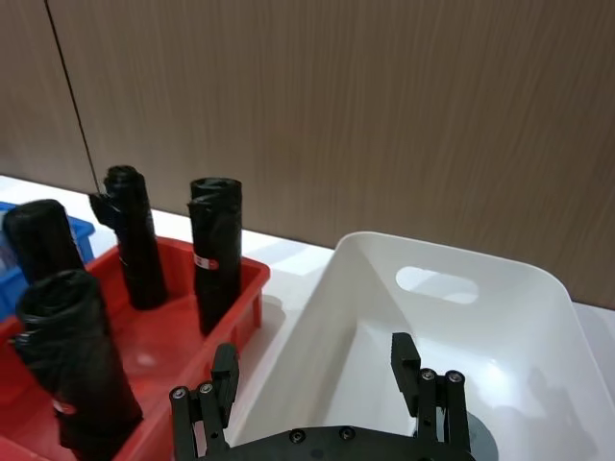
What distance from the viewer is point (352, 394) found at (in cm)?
34.8

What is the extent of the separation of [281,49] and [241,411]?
392 millimetres

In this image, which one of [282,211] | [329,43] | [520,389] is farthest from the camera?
[282,211]

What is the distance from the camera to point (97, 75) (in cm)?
54.5

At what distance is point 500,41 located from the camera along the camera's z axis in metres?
0.370

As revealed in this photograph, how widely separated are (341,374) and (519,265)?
0.192 meters

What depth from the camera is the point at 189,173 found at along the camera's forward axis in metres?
0.578

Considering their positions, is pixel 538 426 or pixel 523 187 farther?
pixel 523 187

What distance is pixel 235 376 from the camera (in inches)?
5.92

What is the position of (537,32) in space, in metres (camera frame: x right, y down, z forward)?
(0.220, -0.189, 0.356)

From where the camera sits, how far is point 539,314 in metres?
0.328

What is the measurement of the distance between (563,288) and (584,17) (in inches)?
9.69

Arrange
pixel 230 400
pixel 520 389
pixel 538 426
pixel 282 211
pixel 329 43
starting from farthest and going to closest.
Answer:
pixel 282 211 > pixel 329 43 > pixel 520 389 > pixel 538 426 > pixel 230 400

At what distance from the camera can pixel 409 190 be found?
476 millimetres

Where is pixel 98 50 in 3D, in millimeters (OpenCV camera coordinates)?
(-290, -253, 525)

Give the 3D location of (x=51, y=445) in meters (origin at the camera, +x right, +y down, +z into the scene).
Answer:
(-0.201, 0.170, 0.297)

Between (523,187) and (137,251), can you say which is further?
(523,187)

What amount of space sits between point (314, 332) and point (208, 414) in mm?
185

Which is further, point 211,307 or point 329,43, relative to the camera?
point 329,43

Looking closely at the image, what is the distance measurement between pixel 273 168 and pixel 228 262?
8.07 inches

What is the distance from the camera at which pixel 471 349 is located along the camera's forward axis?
381mm

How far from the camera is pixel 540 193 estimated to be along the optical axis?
0.424 m

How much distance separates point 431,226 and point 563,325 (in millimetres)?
215
